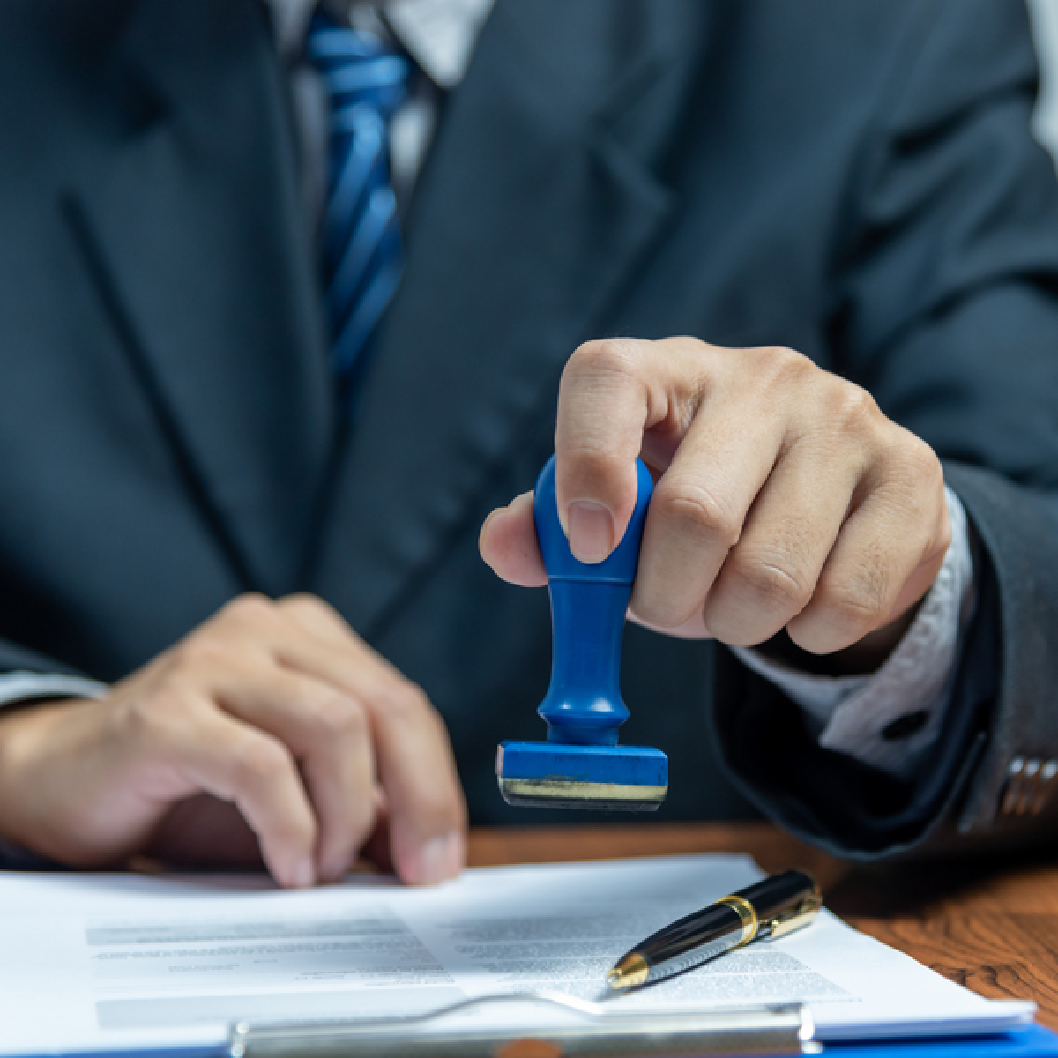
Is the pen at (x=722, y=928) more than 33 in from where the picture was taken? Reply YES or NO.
NO
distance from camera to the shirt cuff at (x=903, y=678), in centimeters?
50.6 cm
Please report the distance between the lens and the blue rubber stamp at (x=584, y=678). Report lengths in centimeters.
41.9 cm
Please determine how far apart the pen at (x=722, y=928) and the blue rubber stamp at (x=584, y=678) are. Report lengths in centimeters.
7.4 cm
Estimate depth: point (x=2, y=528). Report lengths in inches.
27.0 in
